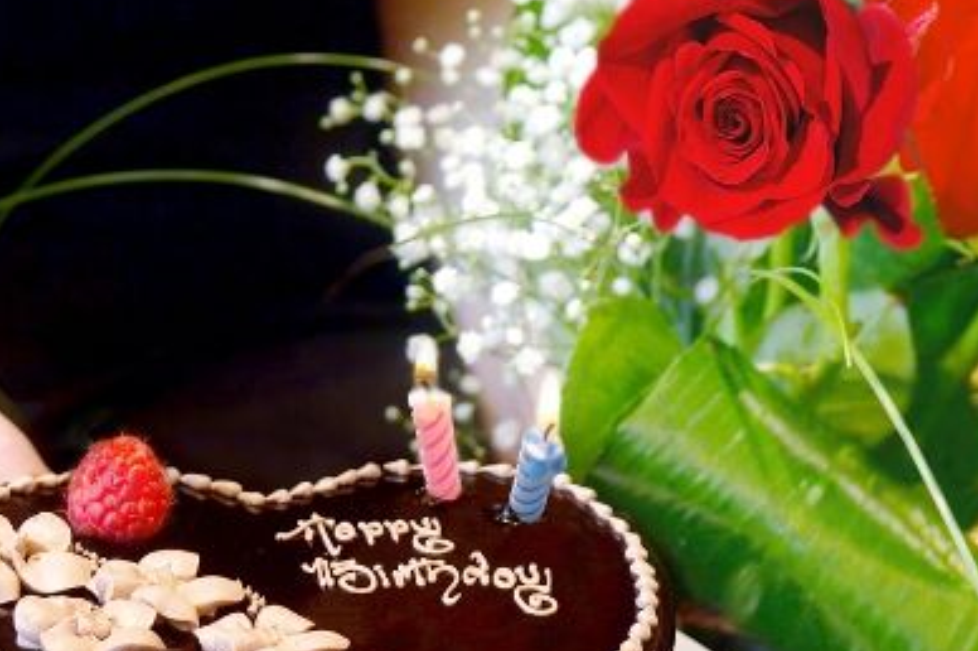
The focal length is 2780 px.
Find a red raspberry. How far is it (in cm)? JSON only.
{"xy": [119, 490], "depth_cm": 64.0}
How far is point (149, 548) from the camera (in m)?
0.65
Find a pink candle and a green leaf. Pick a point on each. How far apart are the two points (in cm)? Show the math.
Pink candle: at (434, 430), depth ~ 66.8 cm
Green leaf: at (810, 543), depth ~ 68.4 cm
Difference in the image plane ~ 9.6 cm
Depth difference = 68.4 - 66.8 = 1.6 cm
Distance = sqrt(difference in the image plane**2 + depth difference**2) = sqrt(9.6**2 + 1.6**2) = 9.7 cm
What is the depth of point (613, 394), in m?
0.70
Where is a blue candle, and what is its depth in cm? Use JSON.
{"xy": [535, 475], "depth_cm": 66.9}
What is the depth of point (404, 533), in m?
0.67
